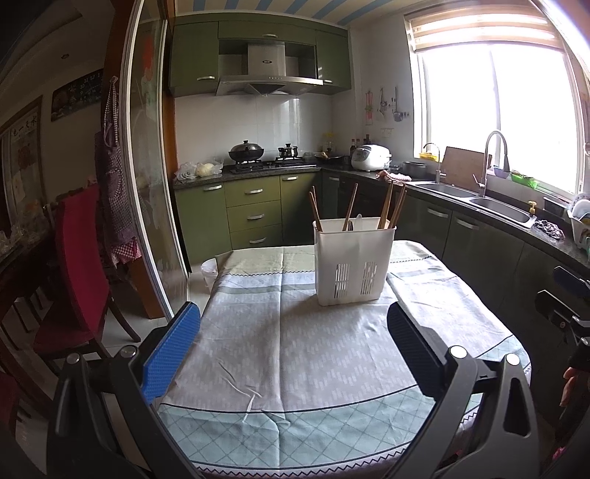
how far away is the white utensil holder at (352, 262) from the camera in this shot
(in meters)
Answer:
Close to 0.391 m.
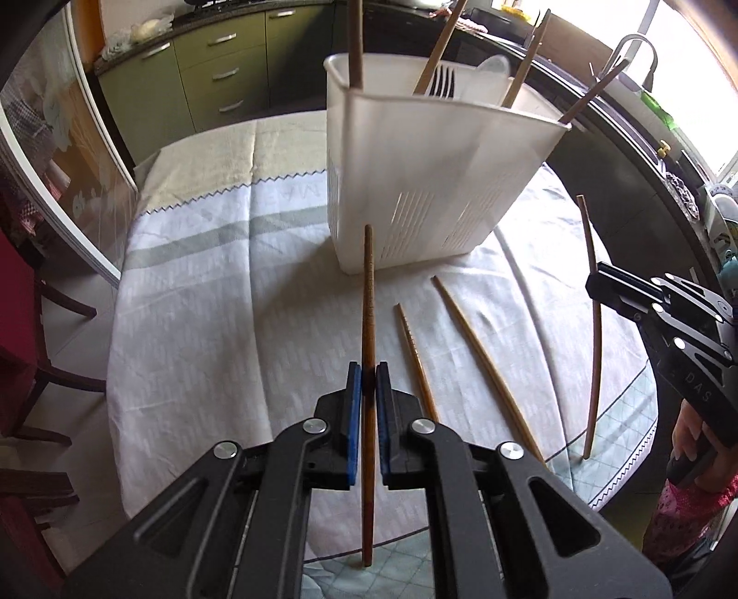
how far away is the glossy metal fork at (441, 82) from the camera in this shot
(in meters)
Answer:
Close to 0.132 m.
